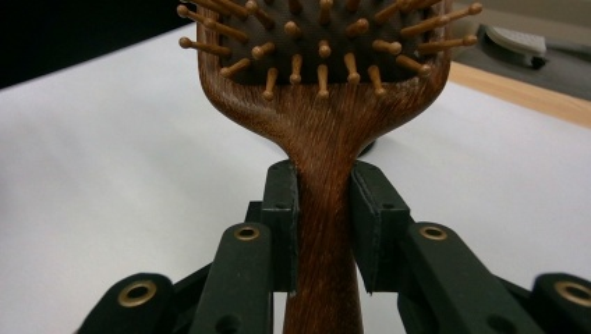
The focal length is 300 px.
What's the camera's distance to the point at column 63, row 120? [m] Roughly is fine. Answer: 0.37m.
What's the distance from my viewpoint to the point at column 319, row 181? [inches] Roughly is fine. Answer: 3in.
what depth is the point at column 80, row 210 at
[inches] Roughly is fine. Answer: 11in.
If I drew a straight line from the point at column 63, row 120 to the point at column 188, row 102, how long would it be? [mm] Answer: 153mm.
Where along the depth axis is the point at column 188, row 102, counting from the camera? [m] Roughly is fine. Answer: 0.39m.
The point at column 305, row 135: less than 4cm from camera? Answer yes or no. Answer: No.
